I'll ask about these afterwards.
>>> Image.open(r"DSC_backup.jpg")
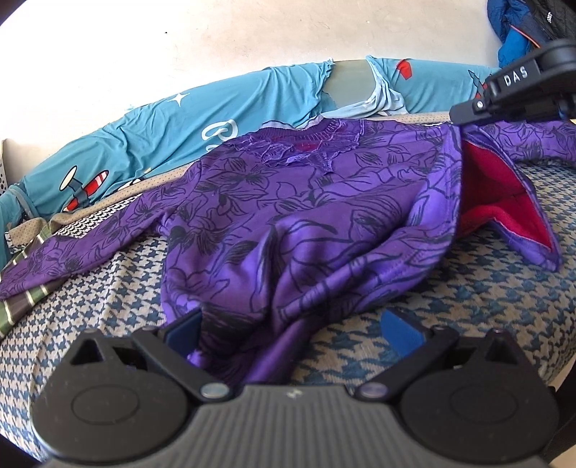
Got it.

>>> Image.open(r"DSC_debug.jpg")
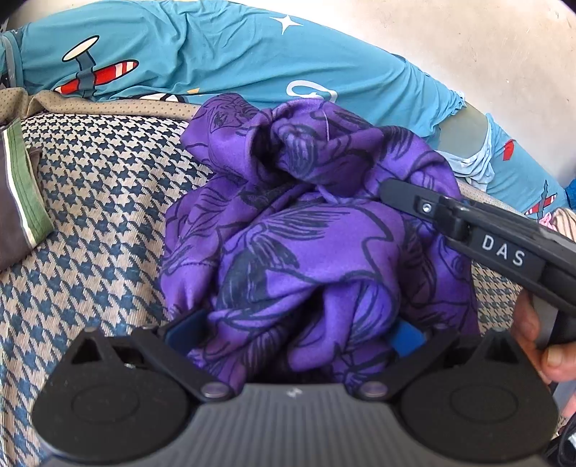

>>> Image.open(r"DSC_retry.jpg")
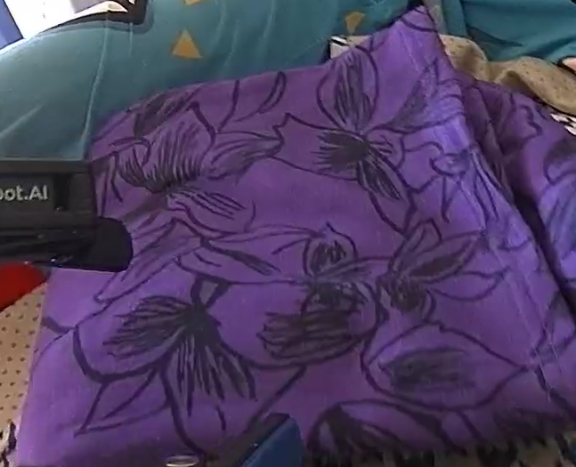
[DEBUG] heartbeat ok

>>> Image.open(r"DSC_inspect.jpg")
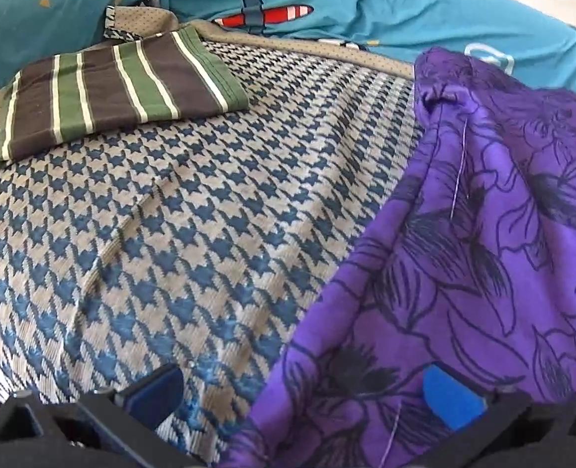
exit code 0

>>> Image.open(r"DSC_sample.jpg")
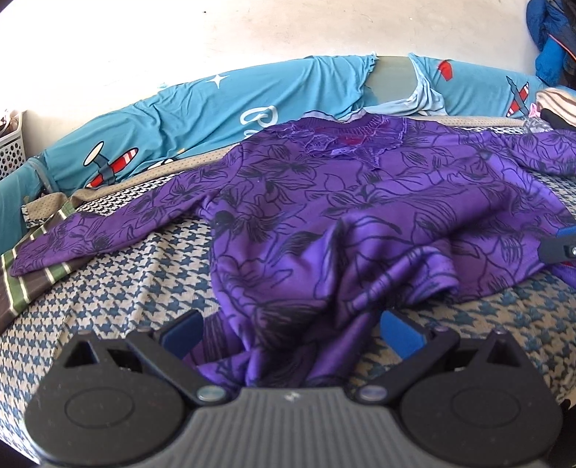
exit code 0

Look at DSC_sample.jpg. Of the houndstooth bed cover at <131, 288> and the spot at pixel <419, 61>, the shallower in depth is the houndstooth bed cover at <131, 288>.
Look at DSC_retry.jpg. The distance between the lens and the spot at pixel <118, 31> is 41.2 cm.
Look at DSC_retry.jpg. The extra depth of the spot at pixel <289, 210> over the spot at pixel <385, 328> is 6.7 cm.
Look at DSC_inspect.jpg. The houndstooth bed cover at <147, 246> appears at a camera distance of 20.4 cm.
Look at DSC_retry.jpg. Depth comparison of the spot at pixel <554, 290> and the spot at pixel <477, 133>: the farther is the spot at pixel <477, 133>.
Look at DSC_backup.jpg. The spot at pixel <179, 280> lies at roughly 21.7 cm from the camera.
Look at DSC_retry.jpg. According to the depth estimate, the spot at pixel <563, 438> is 22.9 cm from the camera.
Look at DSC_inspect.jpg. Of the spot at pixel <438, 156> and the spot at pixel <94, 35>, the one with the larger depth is the spot at pixel <94, 35>.
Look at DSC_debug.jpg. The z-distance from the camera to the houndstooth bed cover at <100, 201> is 20.7 cm.
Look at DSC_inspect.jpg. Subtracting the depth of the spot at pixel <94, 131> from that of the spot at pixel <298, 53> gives 22.1 cm.
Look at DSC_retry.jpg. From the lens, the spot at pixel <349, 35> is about 50.4 cm away.
